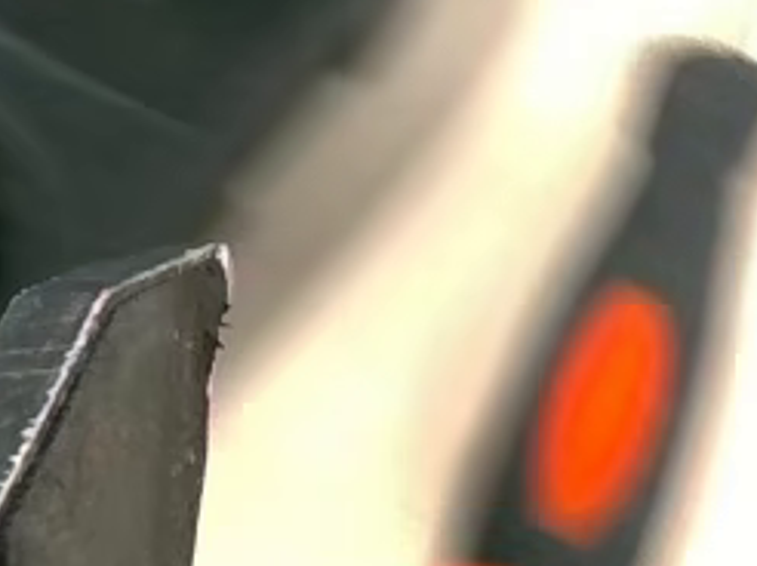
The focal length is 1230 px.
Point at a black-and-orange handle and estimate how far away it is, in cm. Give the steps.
Position in the image: (613, 395)
Endpoints: (546, 329), (695, 388)
Span in pixels = sqrt((695 - 546)^2 + (388 - 329)^2) = 160 px
Actual span ≈ 2.0 cm
Depth = focal length * actual span / span in pixels = 1230 * 2.0 / 160 = 15.4 cm
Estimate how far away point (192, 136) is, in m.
0.15
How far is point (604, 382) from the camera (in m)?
0.15
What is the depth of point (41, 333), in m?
0.07
